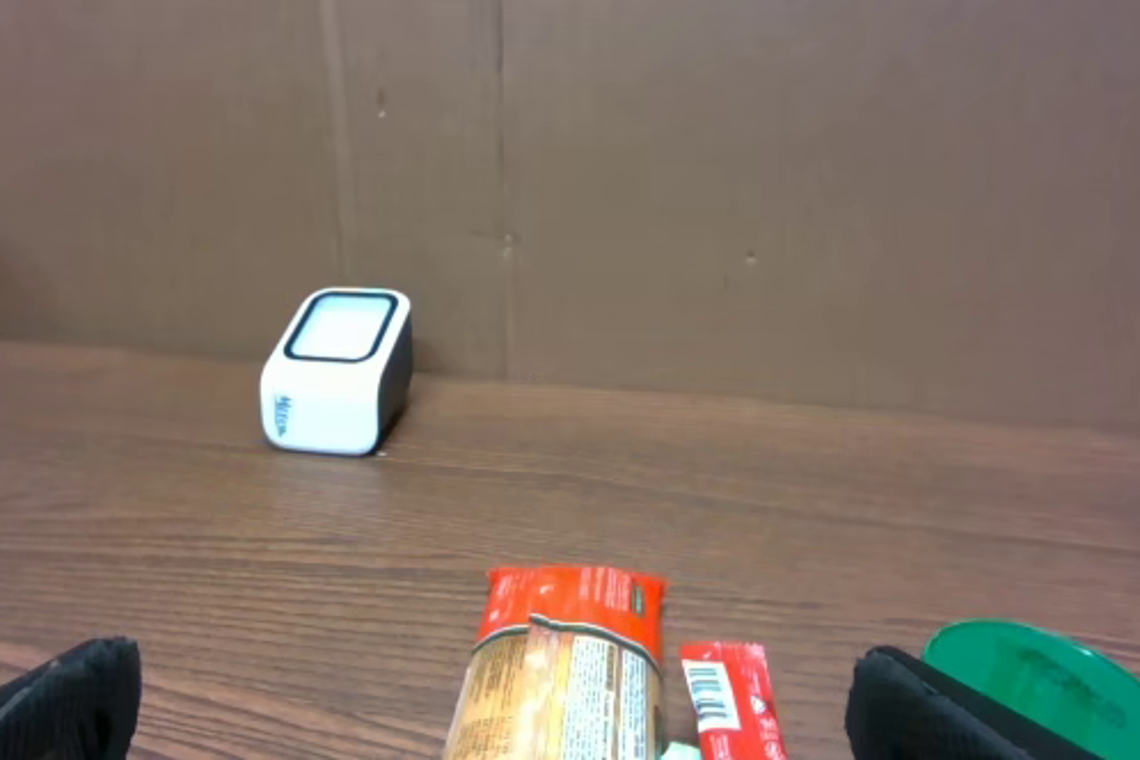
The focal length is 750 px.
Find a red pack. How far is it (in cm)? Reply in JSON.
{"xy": [745, 758], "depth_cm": 24.9}
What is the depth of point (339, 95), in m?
0.596
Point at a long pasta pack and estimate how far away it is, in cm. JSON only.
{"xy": [552, 754], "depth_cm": 25.8}
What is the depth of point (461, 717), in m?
0.289
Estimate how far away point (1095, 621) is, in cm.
36.2
